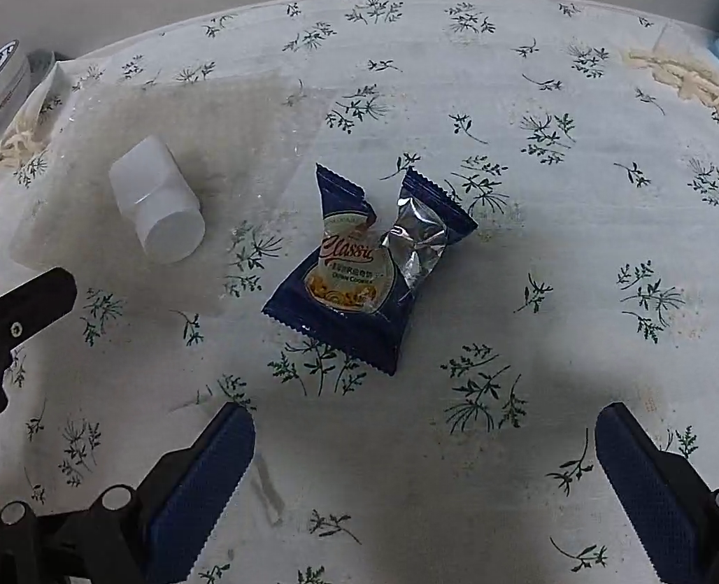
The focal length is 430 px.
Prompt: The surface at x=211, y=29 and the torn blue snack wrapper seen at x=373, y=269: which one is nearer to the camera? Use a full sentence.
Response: Depth-wise, of the surface at x=211, y=29 and the torn blue snack wrapper seen at x=373, y=269, the nearer is the torn blue snack wrapper seen at x=373, y=269.

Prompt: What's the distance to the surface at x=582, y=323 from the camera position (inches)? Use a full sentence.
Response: The camera sees the surface at x=582, y=323 at a depth of 7.4 inches.

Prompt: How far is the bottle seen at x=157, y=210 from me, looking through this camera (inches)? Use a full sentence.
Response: From the lens, the bottle seen at x=157, y=210 is about 8.0 inches away.

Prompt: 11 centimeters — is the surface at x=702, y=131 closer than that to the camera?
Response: no

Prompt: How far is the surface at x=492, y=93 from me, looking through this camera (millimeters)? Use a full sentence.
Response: Seen from the camera, the surface at x=492, y=93 lies at a depth of 253 millimeters.

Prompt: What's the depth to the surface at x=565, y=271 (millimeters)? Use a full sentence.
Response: The range from the camera to the surface at x=565, y=271 is 199 millimeters.

